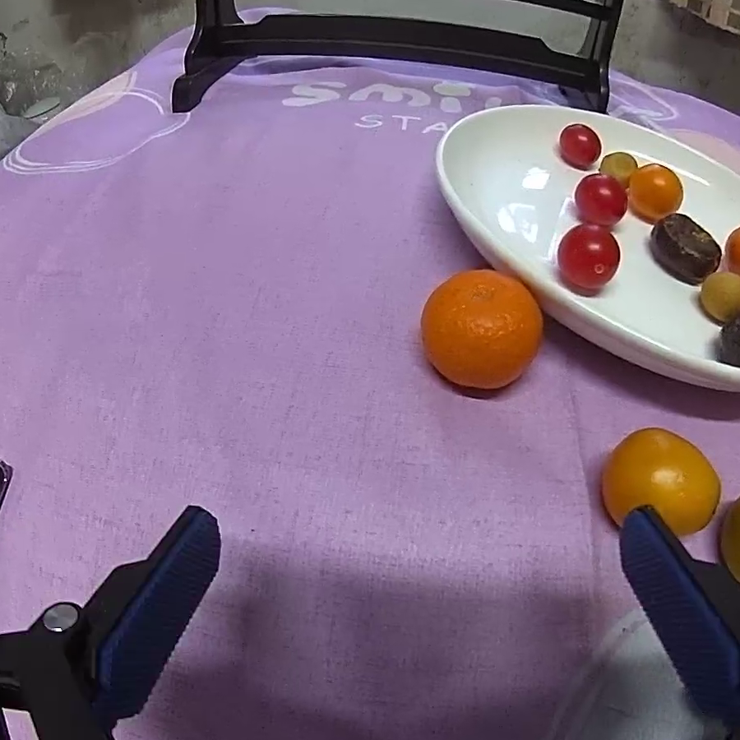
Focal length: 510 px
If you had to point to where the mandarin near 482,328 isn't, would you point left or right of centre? left
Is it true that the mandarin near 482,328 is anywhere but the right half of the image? no
